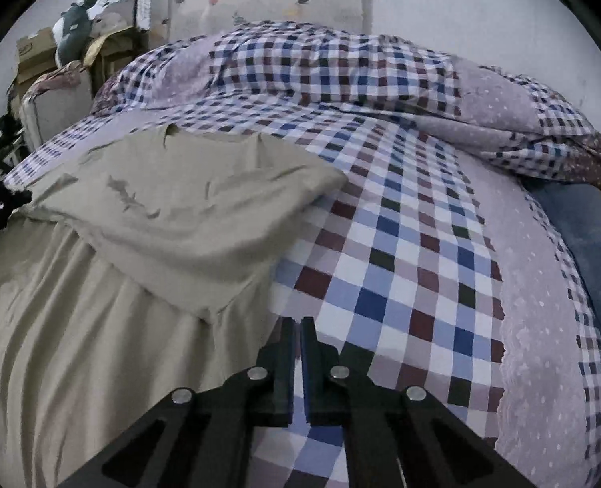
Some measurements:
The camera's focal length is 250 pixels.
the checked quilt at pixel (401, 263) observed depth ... 20.3 centimetres
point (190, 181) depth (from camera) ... 25.0 centimetres
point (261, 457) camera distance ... 10.3 centimetres
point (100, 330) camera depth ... 12.4 centimetres
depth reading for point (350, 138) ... 38.3 centimetres
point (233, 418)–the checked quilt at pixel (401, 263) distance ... 18.7 centimetres
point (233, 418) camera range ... 5.3 centimetres
